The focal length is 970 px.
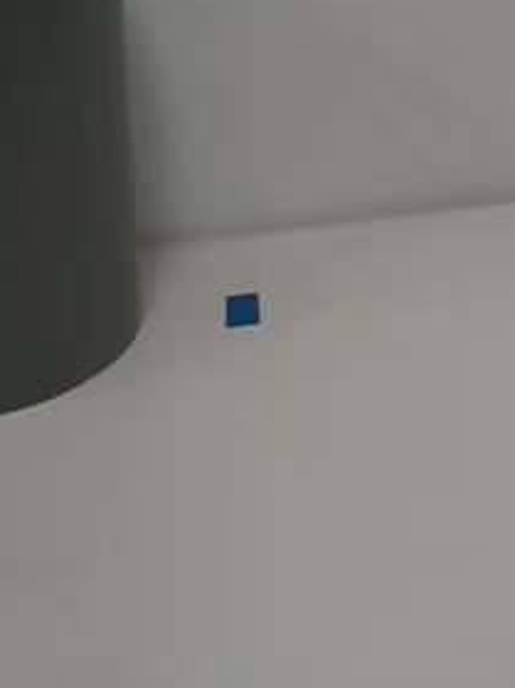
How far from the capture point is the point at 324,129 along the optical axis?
616 mm

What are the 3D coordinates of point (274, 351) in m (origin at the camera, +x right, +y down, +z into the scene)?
(0.010, 0.002, 0.511)

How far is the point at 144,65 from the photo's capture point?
1.916ft

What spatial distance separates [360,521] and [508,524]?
0.06 meters

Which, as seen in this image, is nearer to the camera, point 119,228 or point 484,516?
point 484,516

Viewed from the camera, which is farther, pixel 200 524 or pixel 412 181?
pixel 412 181

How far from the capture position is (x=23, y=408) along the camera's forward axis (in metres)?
0.49

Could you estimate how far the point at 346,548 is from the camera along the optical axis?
381 millimetres

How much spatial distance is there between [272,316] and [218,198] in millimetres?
128

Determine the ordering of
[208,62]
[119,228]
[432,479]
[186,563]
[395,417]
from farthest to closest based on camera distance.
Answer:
[208,62]
[119,228]
[395,417]
[432,479]
[186,563]

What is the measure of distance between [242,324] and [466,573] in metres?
0.22

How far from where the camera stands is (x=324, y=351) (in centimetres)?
50.6

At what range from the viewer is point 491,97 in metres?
0.61

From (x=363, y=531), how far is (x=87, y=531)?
109 millimetres

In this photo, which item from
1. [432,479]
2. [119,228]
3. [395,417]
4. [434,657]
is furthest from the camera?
[119,228]

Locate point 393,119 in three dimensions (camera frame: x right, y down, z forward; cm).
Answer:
(8.9, -14.7, 61.7)

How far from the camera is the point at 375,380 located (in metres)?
0.48

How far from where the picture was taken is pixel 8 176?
1.397 feet

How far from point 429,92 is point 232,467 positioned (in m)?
0.30

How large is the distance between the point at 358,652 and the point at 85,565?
112 mm

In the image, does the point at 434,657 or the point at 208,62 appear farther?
the point at 208,62

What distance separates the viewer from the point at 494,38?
0.59 meters

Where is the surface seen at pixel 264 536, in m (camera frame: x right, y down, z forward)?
(0.004, 0.073, 0.392)
